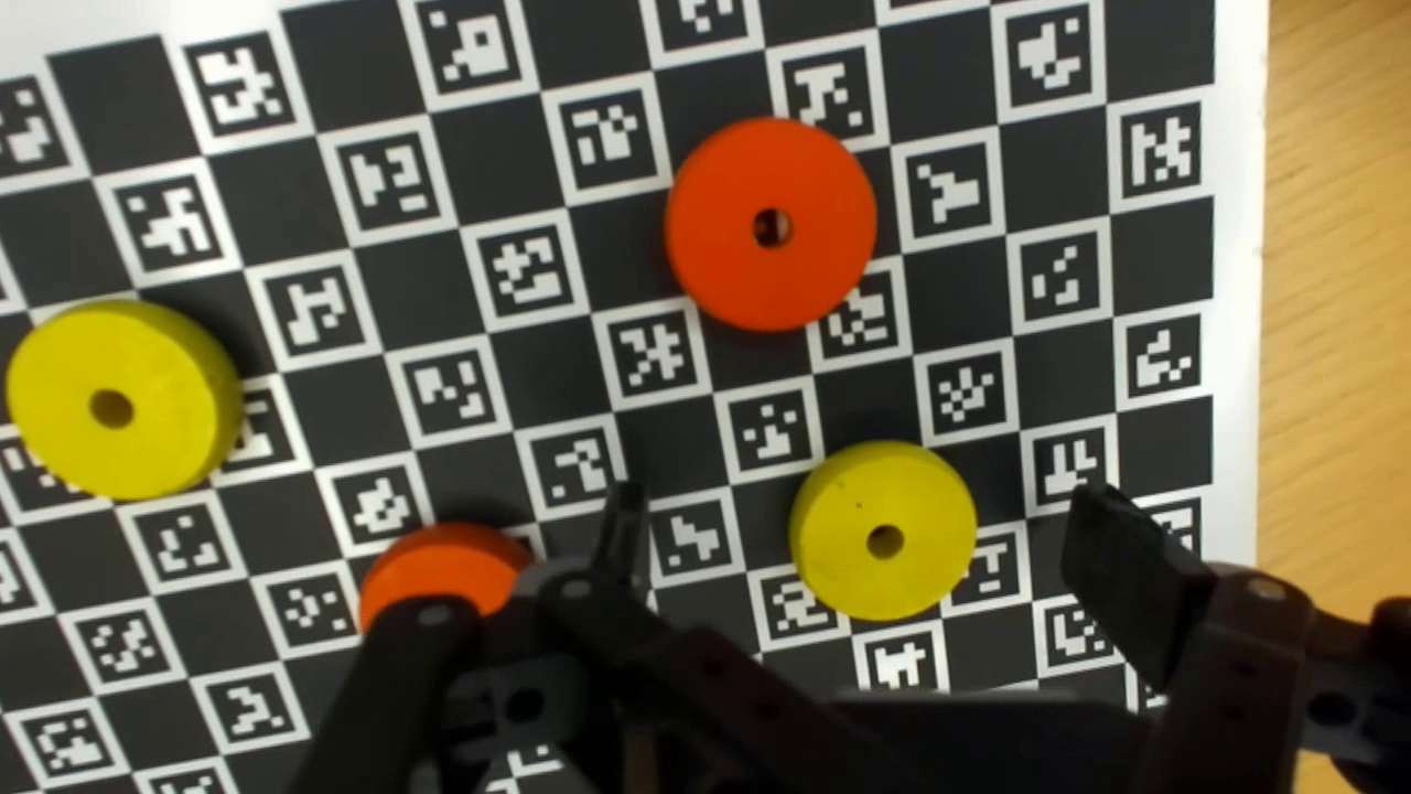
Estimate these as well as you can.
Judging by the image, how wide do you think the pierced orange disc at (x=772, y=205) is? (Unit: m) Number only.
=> 0.036
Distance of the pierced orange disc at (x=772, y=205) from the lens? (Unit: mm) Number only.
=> 139
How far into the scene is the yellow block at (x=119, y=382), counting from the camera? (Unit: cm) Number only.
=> 14.2
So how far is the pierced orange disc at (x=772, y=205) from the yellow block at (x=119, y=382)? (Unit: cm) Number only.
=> 11.8
